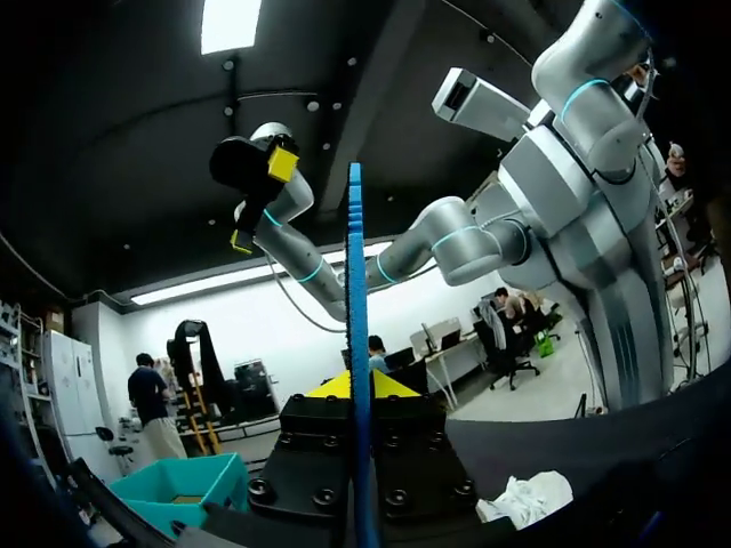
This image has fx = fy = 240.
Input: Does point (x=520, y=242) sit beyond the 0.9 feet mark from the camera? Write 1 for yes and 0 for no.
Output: 1
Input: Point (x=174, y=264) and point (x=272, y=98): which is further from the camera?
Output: In this photo, of point (x=174, y=264) and point (x=272, y=98), the more distant one is point (x=174, y=264).
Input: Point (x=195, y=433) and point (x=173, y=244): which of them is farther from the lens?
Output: Of point (x=195, y=433) and point (x=173, y=244), the one sitting further away is point (x=173, y=244).
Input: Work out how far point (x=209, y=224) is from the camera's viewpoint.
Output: In camera coordinates, point (x=209, y=224) has a depth of 9.2 feet.
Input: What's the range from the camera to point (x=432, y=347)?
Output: In this image, the depth of point (x=432, y=347) is roughly 10.9 feet.
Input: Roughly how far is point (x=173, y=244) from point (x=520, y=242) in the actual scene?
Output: Taking depth into account, point (x=173, y=244) and point (x=520, y=242) are 12.1 feet apart.
